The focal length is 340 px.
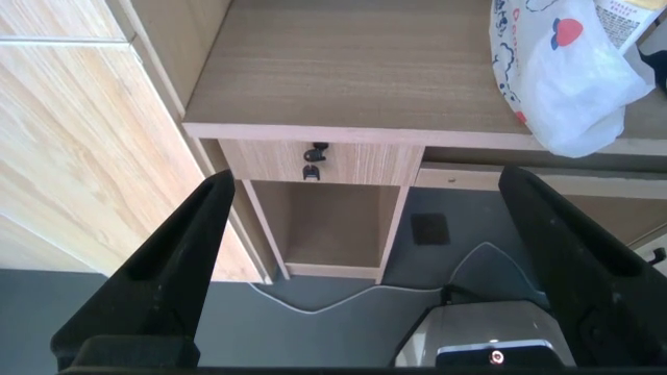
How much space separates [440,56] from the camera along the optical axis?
1.576ft

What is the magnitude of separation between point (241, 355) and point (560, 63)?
91.3cm

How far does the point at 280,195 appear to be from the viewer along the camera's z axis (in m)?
0.819

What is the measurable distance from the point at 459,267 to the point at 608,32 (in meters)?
0.758

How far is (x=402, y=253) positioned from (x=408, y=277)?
7.5 cm

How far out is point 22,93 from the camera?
401mm

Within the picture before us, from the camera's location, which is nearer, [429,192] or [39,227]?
[39,227]

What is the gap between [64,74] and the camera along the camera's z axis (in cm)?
37.2

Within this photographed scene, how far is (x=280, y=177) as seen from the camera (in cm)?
53.1

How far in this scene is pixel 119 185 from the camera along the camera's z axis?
55.6cm

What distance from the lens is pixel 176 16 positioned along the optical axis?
0.404 meters

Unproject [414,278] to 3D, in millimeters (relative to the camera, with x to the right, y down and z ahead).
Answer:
(239, 241, 995)

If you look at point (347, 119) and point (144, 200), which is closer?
point (347, 119)

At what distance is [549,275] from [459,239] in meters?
1.020

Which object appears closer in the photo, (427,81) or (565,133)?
(565,133)

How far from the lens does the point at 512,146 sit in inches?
16.47

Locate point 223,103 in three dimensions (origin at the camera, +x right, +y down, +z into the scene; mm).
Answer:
(-138, -117, 436)

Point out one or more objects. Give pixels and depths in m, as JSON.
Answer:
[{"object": "drawer latch", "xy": [312, 156], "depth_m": 0.447}]
